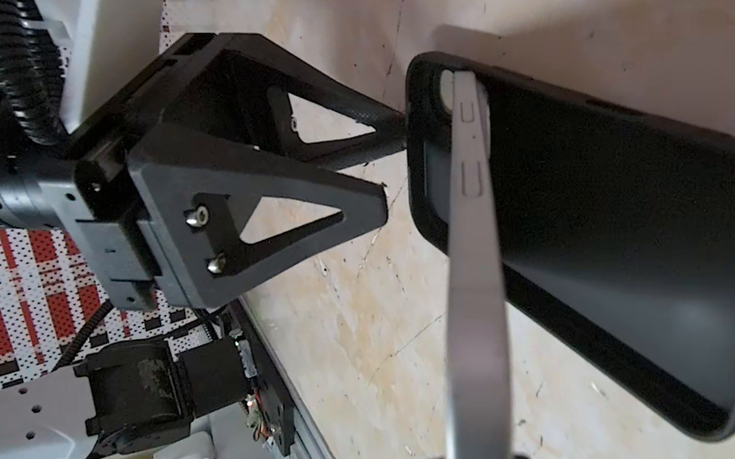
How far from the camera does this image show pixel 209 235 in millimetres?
209

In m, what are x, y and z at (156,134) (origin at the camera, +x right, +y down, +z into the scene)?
(-0.066, -0.030, 0.194)

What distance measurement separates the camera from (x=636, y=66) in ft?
0.422

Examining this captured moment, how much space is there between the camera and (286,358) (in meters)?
0.511

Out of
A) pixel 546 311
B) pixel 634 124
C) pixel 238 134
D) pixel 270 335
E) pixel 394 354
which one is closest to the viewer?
pixel 634 124

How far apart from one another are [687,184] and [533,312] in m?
0.071

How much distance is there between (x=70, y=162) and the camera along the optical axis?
0.637 feet

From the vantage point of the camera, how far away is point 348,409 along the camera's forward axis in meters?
0.393

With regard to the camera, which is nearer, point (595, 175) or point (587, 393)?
point (595, 175)

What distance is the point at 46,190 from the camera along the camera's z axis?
19.6 centimetres

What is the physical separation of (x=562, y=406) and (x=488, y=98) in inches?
4.17

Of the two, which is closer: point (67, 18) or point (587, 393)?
point (587, 393)

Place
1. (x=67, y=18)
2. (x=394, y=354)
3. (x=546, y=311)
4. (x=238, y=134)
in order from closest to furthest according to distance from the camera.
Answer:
(x=546, y=311) < (x=67, y=18) < (x=238, y=134) < (x=394, y=354)

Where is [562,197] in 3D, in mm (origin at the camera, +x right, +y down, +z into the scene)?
(61, -9, 158)

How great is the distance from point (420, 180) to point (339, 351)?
19.0cm

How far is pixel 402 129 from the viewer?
22.8cm

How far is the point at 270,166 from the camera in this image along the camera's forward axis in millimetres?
194

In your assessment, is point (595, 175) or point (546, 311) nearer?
point (595, 175)

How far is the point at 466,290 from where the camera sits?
77 mm

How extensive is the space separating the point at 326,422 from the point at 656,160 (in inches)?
14.66

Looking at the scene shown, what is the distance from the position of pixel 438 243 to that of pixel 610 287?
87 millimetres

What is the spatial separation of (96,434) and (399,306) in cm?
32.7

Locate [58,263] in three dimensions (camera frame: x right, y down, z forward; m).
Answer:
(-0.387, 0.038, 0.807)
